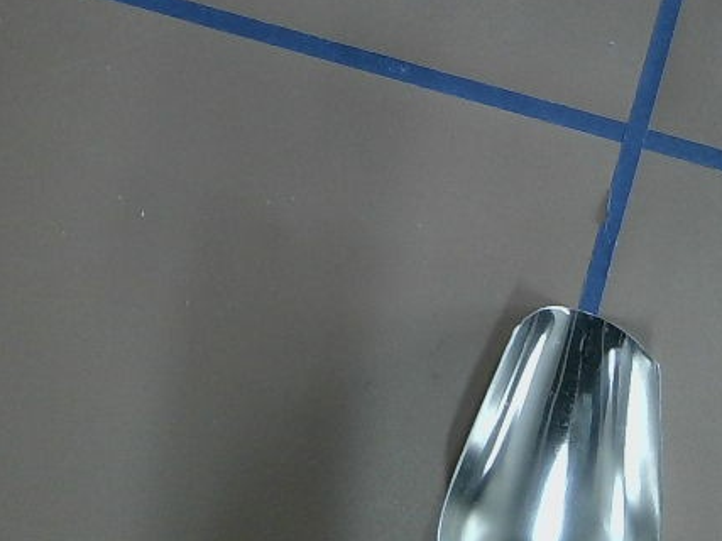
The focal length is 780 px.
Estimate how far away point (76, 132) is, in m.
0.379
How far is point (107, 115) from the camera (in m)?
0.380
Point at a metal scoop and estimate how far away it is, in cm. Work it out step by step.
Pixel: (555, 482)
Edges: (467, 439), (660, 439)
Size in pixels = 660 - 467 = 193 px
True size: about 9.0 cm
Distance = focal length * true size / size in pixels = 780 * 9.0 / 193 = 36.4 cm
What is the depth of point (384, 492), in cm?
37.2
